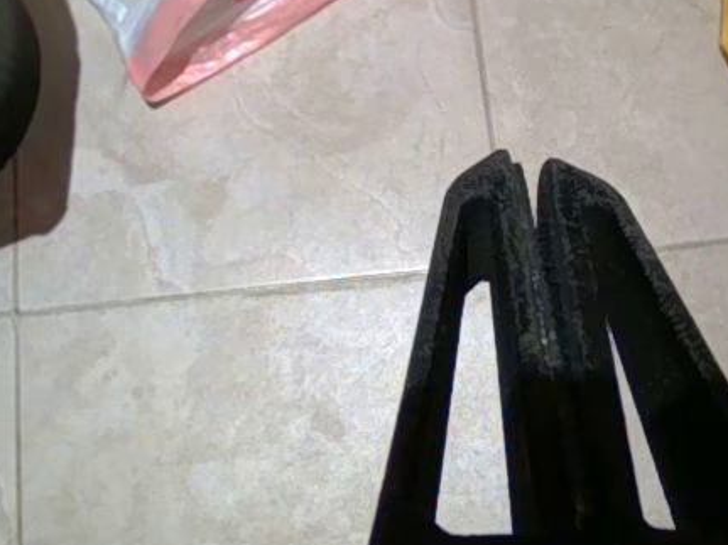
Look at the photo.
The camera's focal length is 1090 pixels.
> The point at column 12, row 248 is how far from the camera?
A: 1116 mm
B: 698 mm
B
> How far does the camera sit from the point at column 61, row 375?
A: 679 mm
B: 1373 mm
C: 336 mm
A
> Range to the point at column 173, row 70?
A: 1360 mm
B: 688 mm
B
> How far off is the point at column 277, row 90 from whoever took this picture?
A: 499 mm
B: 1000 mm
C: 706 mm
C
